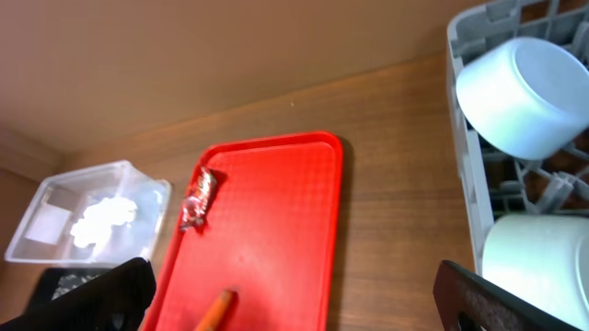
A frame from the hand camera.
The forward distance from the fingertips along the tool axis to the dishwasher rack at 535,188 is 206 millimeters.
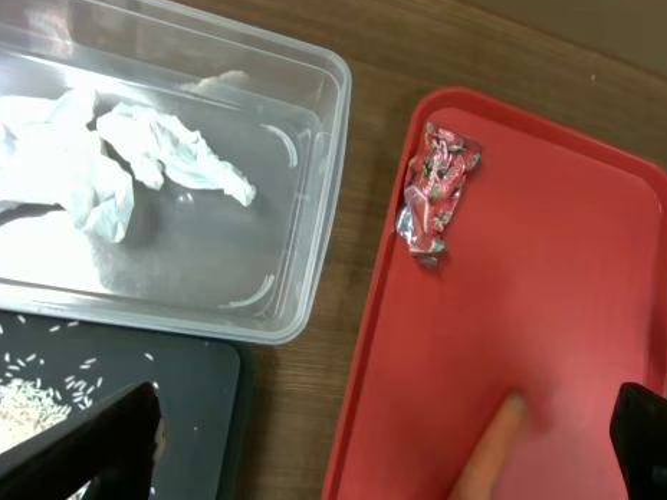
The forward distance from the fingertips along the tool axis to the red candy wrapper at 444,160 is 322 millimeters.
